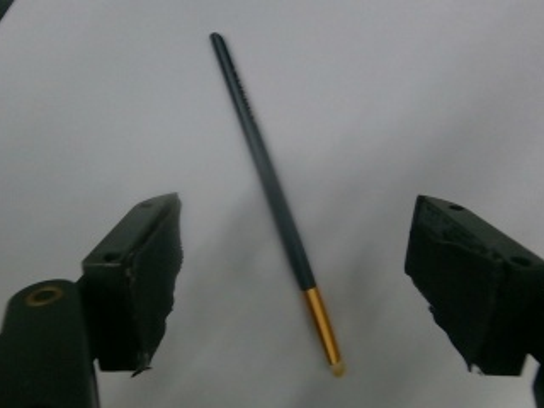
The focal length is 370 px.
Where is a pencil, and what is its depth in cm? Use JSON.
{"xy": [272, 191], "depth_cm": 15.2}
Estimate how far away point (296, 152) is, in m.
0.153
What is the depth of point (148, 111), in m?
0.149
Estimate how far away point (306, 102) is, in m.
0.151
